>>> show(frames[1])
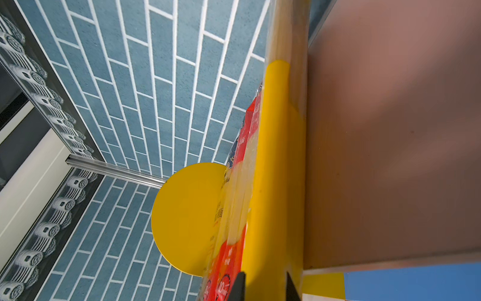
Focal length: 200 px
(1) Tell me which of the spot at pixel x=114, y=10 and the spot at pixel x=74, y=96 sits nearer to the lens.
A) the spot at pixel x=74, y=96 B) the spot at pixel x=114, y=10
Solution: B
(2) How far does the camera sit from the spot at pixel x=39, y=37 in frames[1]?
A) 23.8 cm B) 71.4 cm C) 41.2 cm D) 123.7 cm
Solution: C
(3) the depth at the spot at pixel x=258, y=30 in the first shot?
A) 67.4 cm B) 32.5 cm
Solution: B
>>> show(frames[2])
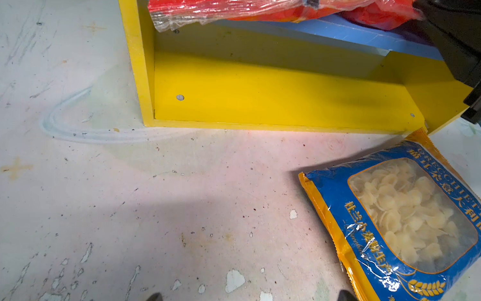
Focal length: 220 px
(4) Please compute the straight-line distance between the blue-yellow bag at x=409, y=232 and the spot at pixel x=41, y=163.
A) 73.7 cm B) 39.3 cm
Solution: B
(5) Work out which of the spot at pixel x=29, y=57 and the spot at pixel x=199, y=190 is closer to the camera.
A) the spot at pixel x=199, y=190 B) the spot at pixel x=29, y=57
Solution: A
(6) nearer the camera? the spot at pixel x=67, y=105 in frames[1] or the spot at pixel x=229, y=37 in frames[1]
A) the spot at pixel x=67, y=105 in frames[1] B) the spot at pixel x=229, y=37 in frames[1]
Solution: B
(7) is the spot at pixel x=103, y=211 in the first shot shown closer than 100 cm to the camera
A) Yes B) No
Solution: A
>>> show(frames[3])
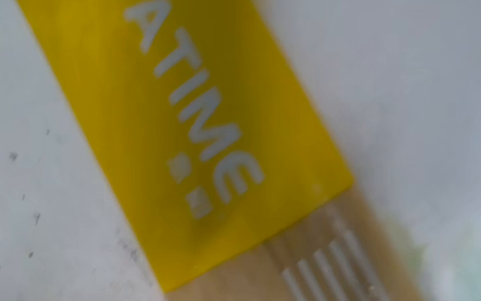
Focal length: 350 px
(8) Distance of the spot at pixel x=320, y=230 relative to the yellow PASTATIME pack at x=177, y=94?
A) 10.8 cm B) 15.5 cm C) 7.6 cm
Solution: C
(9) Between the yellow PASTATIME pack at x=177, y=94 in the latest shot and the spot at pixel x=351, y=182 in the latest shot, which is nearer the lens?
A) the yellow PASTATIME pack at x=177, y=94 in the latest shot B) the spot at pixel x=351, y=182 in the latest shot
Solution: B
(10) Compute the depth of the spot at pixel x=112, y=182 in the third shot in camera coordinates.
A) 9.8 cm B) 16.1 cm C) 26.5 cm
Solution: B
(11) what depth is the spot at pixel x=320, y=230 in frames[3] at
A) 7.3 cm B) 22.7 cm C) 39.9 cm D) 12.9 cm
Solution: D
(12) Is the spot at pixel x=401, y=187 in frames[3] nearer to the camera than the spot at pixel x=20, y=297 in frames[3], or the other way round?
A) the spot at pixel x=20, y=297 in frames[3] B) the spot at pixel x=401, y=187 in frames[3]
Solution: B
